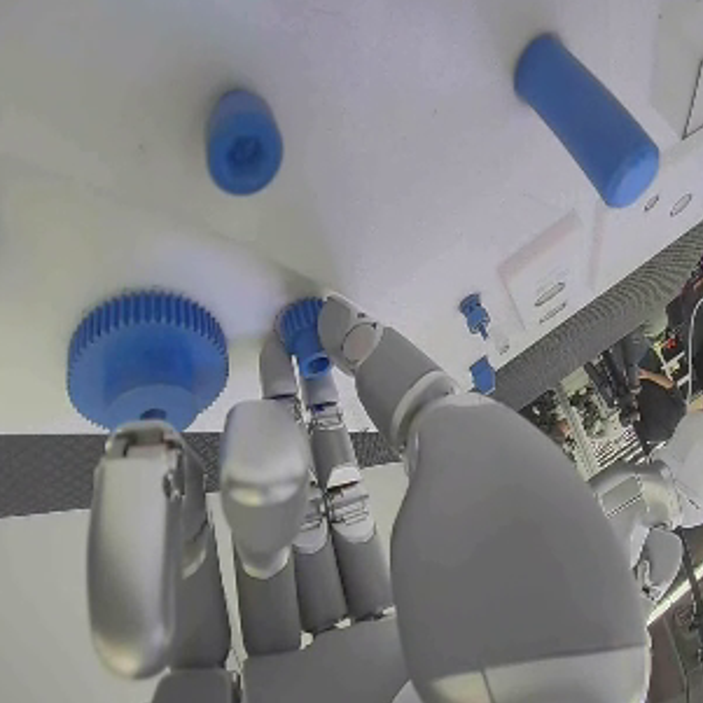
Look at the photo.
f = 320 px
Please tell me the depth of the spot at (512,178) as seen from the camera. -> About 115 mm.
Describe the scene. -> A grey robotic hand reaches toward a white surface holding several blue parts, with its fingers around a small toothed piece. Other blue pieces, some of them cylindrical, are spread across the surface. A cluttered room and part of another robotic hand are visible at the right.
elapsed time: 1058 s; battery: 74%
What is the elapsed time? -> 1058 s
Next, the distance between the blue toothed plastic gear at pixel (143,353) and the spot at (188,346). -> About 16 mm.
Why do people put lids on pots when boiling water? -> A lid traps heat, so the water boils faster.
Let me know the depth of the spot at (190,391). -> About 108 mm.
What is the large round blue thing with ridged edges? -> A toothed gear
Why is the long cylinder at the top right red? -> The long cylinder at the top right is blue, not red.
